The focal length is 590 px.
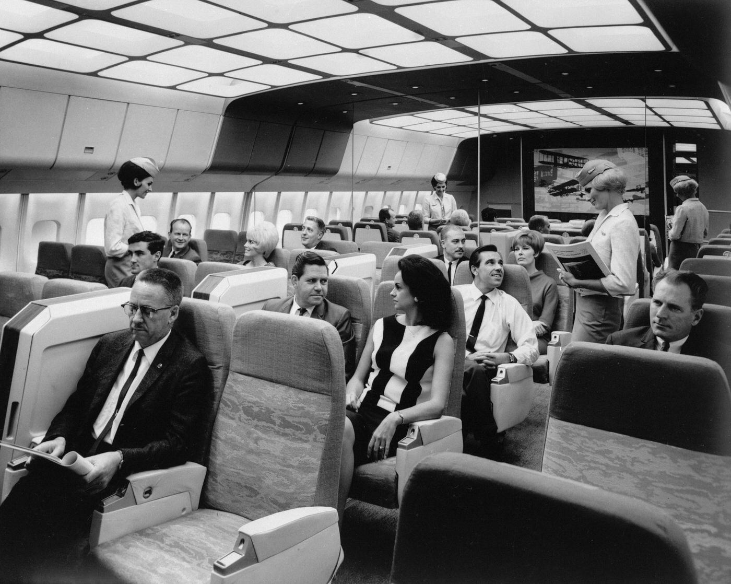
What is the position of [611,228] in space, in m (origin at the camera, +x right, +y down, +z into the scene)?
(1.47, -0.38, 3.54)

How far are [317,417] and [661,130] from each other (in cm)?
800

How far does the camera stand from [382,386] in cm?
303

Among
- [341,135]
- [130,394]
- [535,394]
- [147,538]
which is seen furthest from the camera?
[341,135]

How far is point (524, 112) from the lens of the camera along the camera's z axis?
1169 cm

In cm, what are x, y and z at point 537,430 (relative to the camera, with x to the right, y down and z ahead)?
(132, 106, 457)

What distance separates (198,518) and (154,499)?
181mm

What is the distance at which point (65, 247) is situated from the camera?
6.88 meters

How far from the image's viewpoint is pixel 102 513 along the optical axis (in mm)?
2002

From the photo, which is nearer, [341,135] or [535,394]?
[535,394]

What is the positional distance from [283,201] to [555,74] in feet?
26.3

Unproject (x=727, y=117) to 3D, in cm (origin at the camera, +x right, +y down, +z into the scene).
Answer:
(524, -252, 856)

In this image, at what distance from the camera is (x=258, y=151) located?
39.0 ft

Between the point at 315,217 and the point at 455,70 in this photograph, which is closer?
the point at 315,217

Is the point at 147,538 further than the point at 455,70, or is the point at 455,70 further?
the point at 455,70

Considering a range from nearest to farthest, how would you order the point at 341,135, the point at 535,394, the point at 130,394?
the point at 130,394, the point at 535,394, the point at 341,135

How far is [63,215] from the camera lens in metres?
9.60

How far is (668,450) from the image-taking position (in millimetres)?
1631

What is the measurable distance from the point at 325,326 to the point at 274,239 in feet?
9.98

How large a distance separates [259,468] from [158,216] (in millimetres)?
10270

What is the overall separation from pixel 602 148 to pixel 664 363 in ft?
24.9

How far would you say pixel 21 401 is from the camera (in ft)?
7.38

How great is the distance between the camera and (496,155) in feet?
32.7
